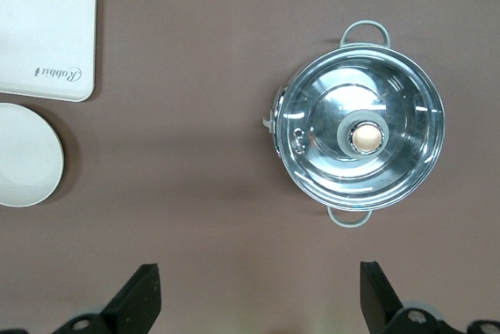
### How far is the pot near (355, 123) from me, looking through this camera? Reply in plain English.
I'd estimate 448 mm.

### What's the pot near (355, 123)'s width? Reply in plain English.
About 241 mm, judging by the image.

